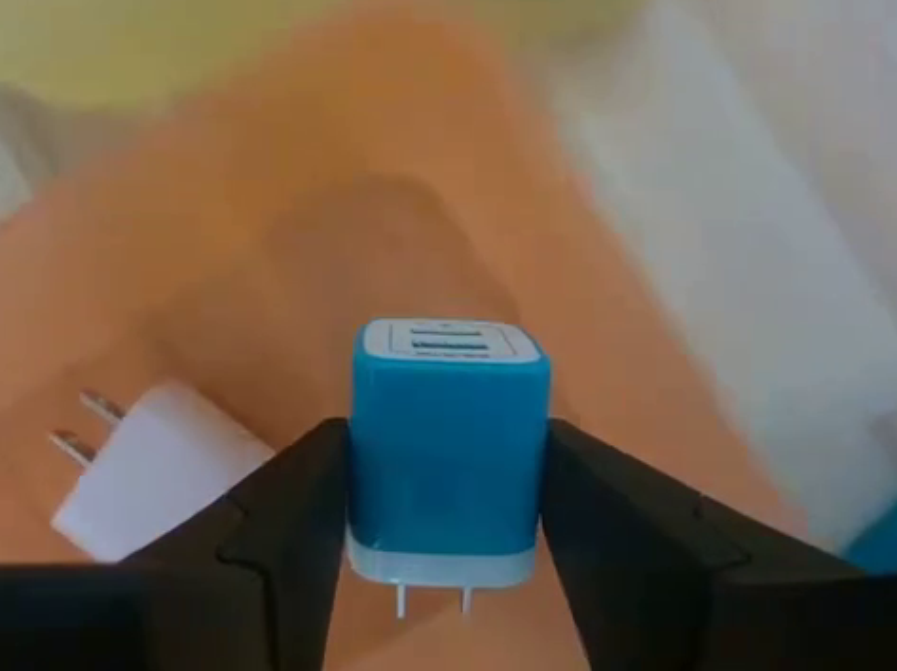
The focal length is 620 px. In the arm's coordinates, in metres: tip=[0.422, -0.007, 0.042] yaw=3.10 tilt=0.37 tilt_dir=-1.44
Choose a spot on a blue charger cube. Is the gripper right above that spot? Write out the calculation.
Blue charger cube: pixel (452, 376)
Where the gripper would land: (446, 439)
Gap right in the image: about 0.000 m
Gap up in the image: about 0.012 m
Image right, in the arm's axes = (cos(yaw), sin(yaw)) = (cos(3.10), sin(3.10)) = (-0.999, 0.042)
Image up, in the arm's axes = (-sin(yaw), cos(yaw)) = (-0.042, -0.999)
Move = gap right * image right + gap up * image up = 0.000 * (-0.999, 0.042) + 0.012 * (-0.042, -0.999) = (-0.001, -0.012) m
Target = tip + move = (0.422, -0.007) + (-0.001, -0.012) = (0.421, -0.019) m
Distance to move = sqrt((-0.001)^2 + (-0.012)^2) = 0.012 m
Lined up (within 0.02 m)? 0.012 < 0.02, so yes
